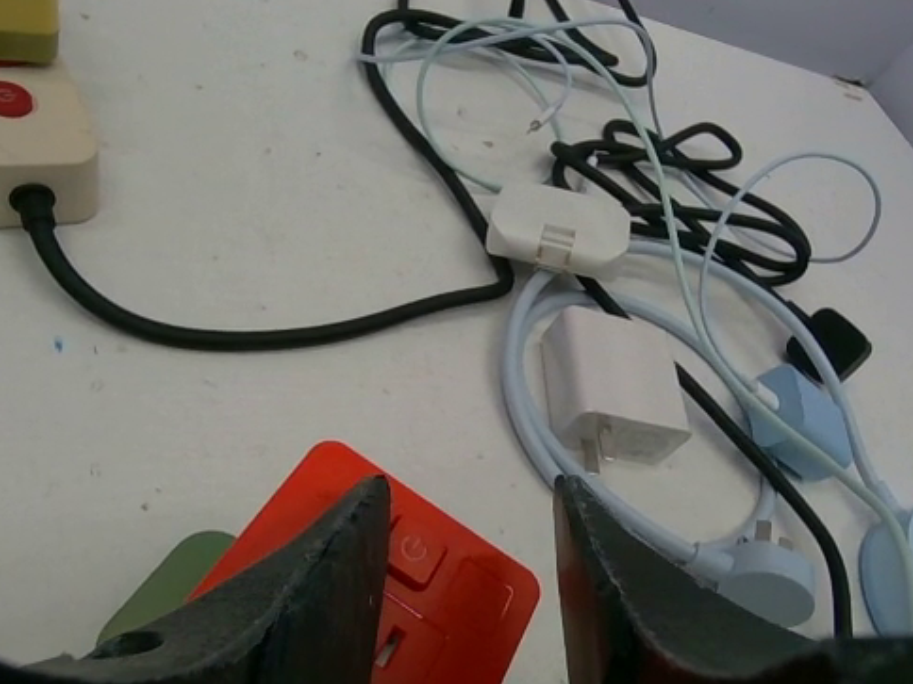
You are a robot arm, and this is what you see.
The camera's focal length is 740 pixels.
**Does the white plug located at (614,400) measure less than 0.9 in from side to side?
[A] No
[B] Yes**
[A] No

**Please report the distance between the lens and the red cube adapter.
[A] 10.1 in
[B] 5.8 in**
[B] 5.8 in

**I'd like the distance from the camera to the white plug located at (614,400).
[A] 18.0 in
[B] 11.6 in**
[B] 11.6 in

